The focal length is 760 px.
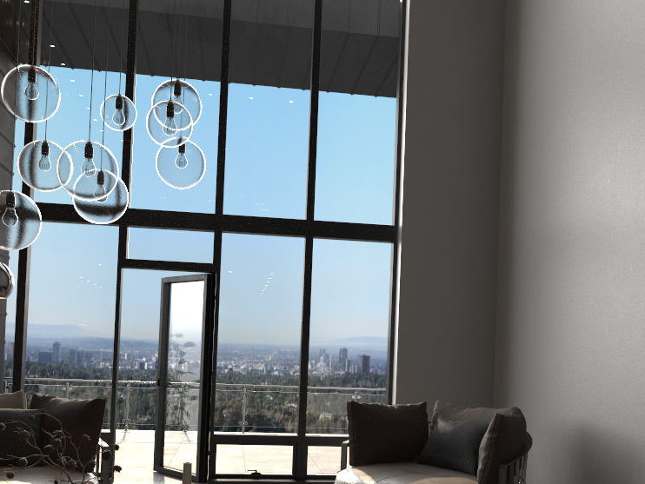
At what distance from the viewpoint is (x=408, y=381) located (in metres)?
7.05

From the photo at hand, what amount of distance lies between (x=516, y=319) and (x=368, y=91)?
8.82 ft

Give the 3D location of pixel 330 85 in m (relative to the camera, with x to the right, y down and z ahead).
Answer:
(0.09, -1.50, 7.65)

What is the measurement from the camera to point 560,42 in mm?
6283

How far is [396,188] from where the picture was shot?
748 cm

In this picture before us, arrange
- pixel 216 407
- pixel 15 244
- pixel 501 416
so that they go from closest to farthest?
pixel 15 244
pixel 501 416
pixel 216 407

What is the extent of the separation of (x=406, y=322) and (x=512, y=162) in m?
1.79

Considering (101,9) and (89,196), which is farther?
(101,9)

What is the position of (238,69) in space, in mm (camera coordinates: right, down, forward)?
(-793, -1621, 7561)

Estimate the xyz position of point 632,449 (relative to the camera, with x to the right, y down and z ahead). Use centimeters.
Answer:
(194, 129, 457)

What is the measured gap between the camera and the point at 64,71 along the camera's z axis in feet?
24.1

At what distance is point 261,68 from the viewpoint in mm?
7591

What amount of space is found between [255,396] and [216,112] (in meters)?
2.72

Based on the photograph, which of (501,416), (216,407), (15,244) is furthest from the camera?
(216,407)

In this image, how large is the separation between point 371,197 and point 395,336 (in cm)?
139

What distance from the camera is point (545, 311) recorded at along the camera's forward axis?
6.09 metres

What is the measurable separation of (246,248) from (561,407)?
327 centimetres

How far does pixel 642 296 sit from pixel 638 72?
1.46 metres

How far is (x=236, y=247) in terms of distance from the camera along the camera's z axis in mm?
7313

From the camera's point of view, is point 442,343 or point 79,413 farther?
point 442,343

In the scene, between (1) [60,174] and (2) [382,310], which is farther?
(2) [382,310]

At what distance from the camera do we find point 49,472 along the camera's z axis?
15.9 feet

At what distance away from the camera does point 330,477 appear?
7036mm
